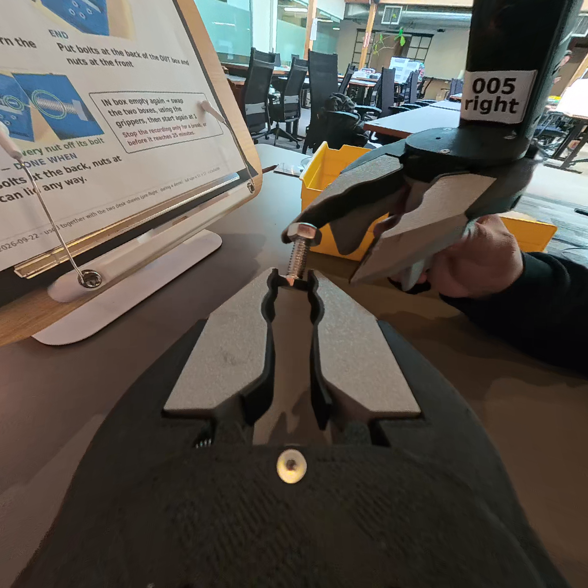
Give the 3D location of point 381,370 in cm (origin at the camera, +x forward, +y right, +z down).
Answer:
(7.4, 2.6, 2.3)

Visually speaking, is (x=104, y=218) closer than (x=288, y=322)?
Yes

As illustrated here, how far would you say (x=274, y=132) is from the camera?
362.7 cm

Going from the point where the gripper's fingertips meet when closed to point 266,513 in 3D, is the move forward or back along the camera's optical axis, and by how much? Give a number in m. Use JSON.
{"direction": "back", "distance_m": 0.109}

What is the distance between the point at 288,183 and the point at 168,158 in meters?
0.379

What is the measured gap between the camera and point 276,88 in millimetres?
3447

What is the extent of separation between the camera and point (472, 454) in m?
0.055

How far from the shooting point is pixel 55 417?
0.577 feet

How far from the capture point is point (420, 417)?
6.3 cm

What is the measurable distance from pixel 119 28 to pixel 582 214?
428.8 centimetres

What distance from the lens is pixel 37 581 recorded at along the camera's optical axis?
0.130 feet

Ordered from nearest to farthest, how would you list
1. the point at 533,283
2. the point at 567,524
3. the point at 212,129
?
the point at 567,524 → the point at 533,283 → the point at 212,129

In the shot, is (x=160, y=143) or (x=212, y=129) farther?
(x=212, y=129)

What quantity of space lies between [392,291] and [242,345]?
274 mm

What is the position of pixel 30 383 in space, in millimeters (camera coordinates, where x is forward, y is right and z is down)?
(191, -204, 69)

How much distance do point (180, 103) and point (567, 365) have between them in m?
0.461

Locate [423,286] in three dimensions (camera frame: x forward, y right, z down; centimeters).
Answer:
(23.2, 12.2, -0.7)

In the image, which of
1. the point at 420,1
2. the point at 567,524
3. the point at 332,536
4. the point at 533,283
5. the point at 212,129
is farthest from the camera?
the point at 420,1

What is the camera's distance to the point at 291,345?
24.0 centimetres

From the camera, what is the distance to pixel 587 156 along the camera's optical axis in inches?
178.34

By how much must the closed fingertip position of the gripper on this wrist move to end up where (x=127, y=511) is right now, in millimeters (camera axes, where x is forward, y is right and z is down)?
(-109, -29, 53)

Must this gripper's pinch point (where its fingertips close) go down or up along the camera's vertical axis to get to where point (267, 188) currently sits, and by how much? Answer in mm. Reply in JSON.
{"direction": "up", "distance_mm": 210}

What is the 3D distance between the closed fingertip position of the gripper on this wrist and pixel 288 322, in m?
0.118

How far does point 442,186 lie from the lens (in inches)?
5.39

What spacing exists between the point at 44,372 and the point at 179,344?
8.00 inches

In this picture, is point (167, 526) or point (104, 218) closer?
point (167, 526)

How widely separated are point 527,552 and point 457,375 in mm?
225
